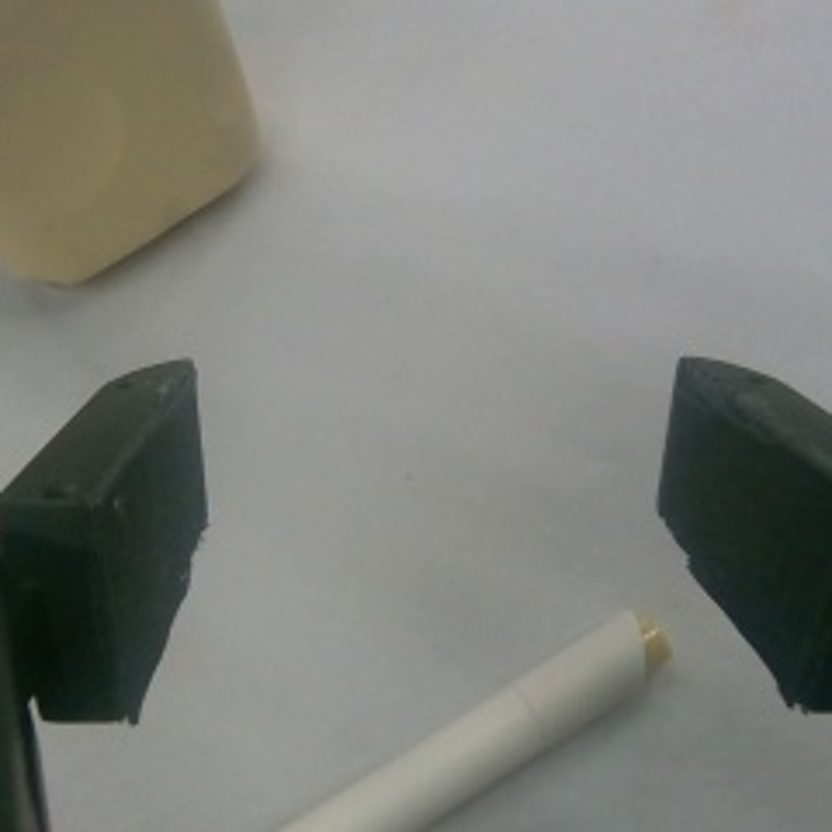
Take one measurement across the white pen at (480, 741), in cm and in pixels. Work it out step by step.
Actual span ≈ 1.3 cm
Edge pixels: (464, 715), (503, 777)
Span in the image = √((503 − 464)² + (777 − 715)²) = 73 px
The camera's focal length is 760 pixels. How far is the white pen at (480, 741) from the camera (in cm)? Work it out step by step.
Depth = focal length × actual span / span in the image = 760 × 1.3 / 73 = 13.5 cm
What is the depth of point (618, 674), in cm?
13.7
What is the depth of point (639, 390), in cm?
17.2
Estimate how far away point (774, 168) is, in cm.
19.7
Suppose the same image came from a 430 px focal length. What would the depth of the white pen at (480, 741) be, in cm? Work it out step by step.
Depth = focal length × actual span / span in the image = 430 × 1.3 / 73 = 7.7 cm
